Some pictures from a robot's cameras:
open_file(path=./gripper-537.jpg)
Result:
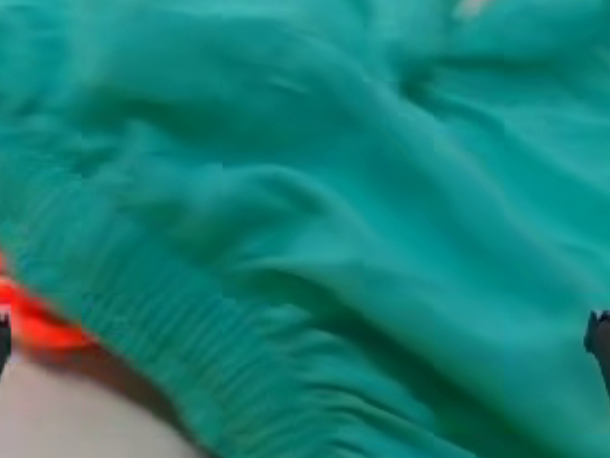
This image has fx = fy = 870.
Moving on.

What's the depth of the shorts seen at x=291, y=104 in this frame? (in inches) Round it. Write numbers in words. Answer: seven inches
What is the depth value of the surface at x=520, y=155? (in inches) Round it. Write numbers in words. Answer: eleven inches
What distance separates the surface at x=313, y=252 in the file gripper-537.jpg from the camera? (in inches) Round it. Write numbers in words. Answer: seven inches
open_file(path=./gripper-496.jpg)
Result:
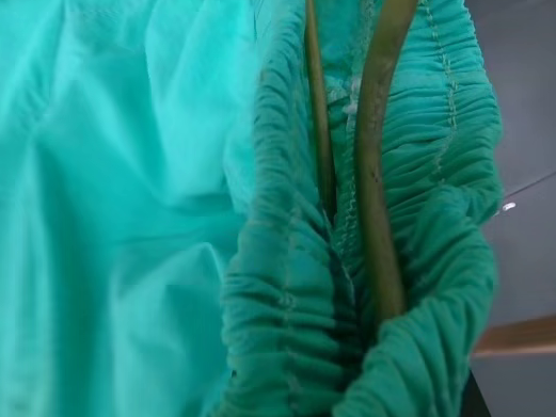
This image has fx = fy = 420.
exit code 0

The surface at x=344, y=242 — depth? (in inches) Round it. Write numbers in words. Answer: three inches
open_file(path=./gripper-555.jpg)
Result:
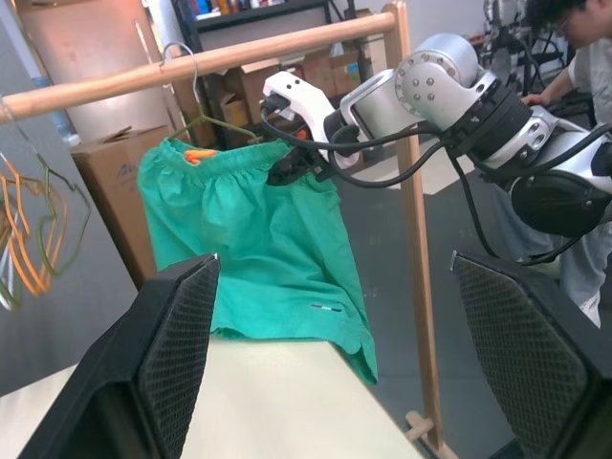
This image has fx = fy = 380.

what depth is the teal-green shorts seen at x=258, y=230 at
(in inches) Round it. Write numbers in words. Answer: nineteen inches
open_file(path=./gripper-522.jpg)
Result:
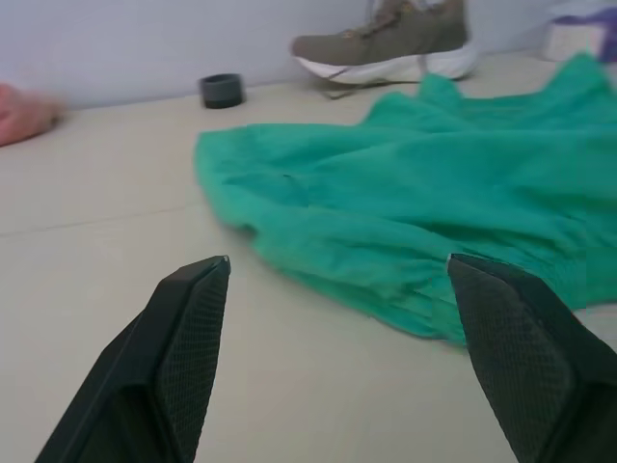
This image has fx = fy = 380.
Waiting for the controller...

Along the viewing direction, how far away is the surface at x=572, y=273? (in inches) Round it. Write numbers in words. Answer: eight inches
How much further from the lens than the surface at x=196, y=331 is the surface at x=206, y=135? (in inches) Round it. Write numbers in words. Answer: eleven inches
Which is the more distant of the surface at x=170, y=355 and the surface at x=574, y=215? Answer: the surface at x=574, y=215
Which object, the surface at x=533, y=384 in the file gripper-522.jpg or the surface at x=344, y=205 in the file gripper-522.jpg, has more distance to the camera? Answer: the surface at x=344, y=205 in the file gripper-522.jpg
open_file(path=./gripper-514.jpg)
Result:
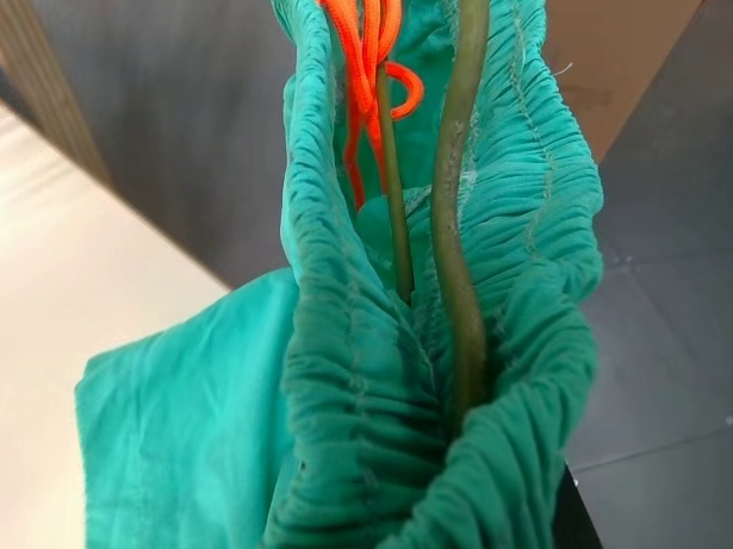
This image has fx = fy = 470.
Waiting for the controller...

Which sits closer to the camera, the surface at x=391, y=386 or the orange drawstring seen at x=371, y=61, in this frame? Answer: the surface at x=391, y=386
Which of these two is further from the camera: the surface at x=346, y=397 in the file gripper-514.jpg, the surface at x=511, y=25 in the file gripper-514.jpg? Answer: the surface at x=511, y=25 in the file gripper-514.jpg
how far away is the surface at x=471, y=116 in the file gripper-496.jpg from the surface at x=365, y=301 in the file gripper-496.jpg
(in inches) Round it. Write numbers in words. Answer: two inches
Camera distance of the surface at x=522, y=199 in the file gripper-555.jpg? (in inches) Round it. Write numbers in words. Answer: thirteen inches
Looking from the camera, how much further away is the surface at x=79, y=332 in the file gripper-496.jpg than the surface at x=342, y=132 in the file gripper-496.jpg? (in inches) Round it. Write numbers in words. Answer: two inches
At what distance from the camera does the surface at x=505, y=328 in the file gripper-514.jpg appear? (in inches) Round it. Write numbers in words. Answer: three inches
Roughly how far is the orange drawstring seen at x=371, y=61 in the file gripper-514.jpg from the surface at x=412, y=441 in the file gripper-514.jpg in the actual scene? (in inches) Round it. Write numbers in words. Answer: four inches
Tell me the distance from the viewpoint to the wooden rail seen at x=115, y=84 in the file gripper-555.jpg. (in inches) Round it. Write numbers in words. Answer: eighteen inches
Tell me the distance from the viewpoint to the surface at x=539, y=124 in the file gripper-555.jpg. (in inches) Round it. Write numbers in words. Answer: twelve inches
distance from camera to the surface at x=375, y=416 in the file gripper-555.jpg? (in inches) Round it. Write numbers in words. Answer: thirteen inches
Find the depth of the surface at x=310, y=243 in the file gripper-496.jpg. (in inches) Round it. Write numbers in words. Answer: three inches
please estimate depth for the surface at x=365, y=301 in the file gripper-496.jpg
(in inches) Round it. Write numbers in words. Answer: three inches
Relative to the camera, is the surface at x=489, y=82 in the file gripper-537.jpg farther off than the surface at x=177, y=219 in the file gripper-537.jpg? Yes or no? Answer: yes
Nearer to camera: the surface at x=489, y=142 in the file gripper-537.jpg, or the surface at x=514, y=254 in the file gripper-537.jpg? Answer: the surface at x=514, y=254 in the file gripper-537.jpg
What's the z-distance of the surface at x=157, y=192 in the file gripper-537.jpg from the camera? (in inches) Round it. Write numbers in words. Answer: seven inches
